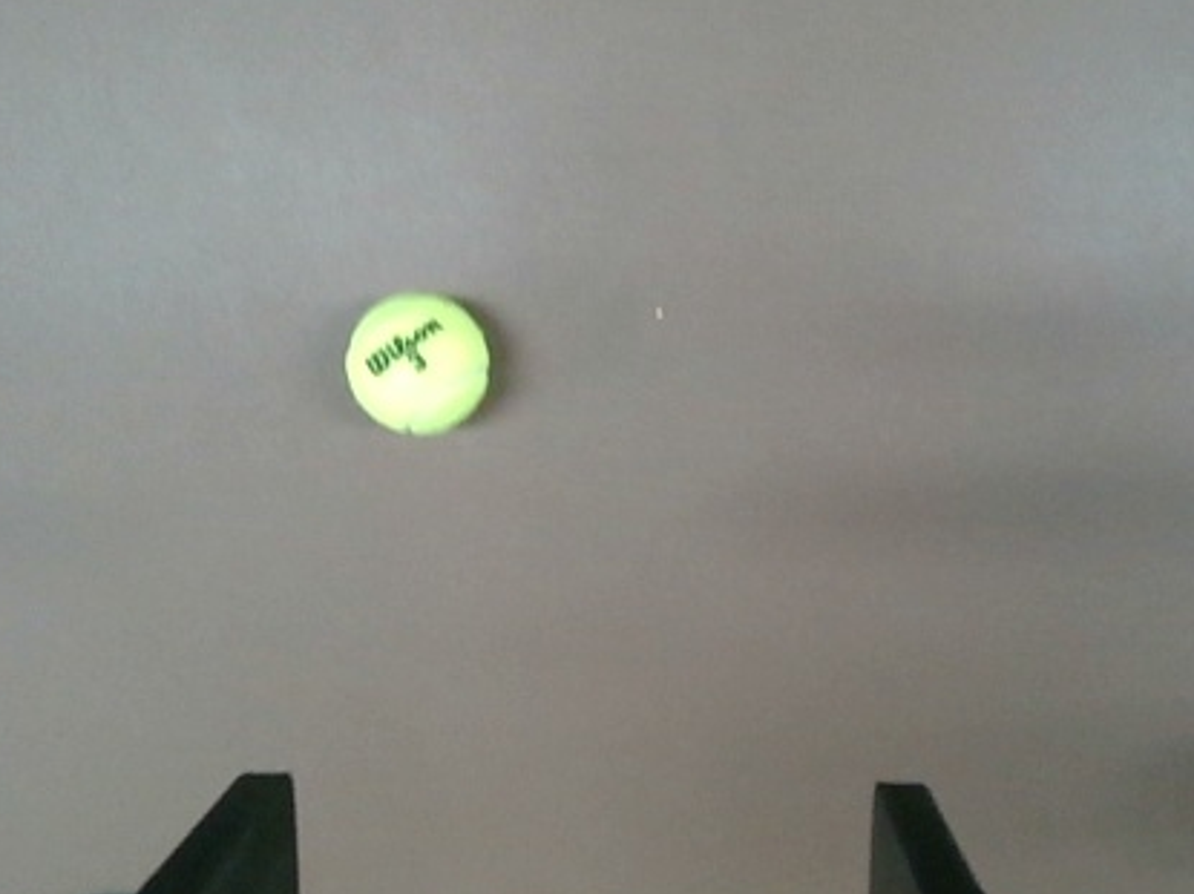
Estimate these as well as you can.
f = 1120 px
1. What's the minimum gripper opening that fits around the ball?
0.067 m
